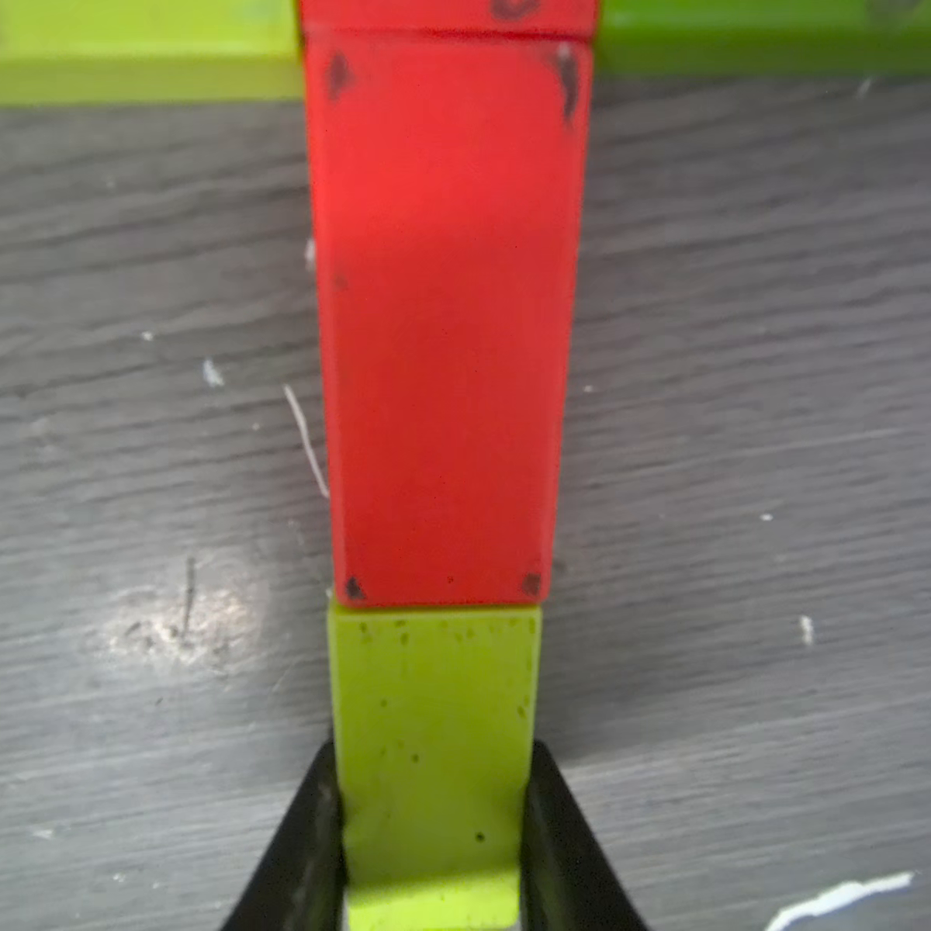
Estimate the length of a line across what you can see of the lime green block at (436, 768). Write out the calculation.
Physical span: about 2.7 cm
Endpoints: (339, 767), (529, 769)
Apparent span = sqrt((529 - 339)^2 + (769 - 767)^2) = 190 px
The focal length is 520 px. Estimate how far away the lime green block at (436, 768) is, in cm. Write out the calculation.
Distance from the camera = focal length * physical span / apparent span = 520 * 2.7 / 190 = 7.4 cm
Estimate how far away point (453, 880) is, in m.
0.080
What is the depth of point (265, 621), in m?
0.086
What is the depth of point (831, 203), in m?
0.070
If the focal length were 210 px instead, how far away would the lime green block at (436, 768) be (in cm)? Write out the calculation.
Distance from the camera = focal length * physical span / apparent span = 210 * 2.7 / 190 = 3.0 cm
